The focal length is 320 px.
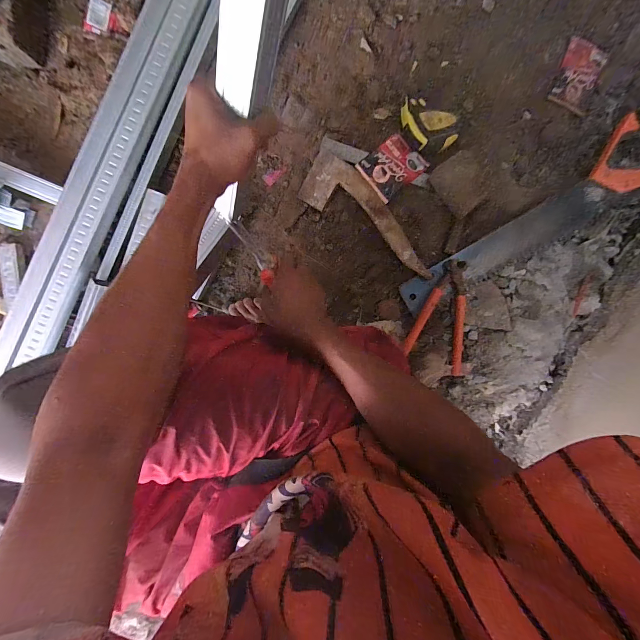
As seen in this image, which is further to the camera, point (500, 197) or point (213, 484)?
point (500, 197)

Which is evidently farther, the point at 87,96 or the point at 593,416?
the point at 87,96

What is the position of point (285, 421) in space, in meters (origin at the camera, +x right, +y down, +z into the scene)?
(-0.037, 0.108, 0.339)

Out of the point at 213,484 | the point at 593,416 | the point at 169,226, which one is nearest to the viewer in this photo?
the point at 169,226

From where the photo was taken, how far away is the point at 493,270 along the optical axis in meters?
0.601

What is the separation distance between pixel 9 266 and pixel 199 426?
60.5 centimetres

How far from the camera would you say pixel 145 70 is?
0.502 metres

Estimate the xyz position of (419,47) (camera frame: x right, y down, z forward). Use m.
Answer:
(0.179, -0.489, 0.570)

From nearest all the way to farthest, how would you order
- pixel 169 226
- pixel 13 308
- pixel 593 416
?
pixel 169 226, pixel 593 416, pixel 13 308

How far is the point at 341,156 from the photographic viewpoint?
569 millimetres

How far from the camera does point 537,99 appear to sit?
58.1 centimetres

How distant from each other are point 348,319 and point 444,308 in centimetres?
18.2

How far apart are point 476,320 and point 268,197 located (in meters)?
0.460

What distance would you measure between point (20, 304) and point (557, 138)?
3.295 ft

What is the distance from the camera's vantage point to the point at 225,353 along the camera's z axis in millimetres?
348

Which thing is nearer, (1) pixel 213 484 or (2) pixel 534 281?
(1) pixel 213 484

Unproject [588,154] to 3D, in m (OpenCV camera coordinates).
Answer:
(0.477, -0.294, 0.564)

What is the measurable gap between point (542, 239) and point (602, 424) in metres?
0.327

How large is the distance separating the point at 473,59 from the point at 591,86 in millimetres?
212

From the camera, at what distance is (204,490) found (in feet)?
1.193

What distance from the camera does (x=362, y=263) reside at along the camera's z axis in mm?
618

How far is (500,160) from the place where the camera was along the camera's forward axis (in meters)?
0.587

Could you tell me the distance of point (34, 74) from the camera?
58.9 cm
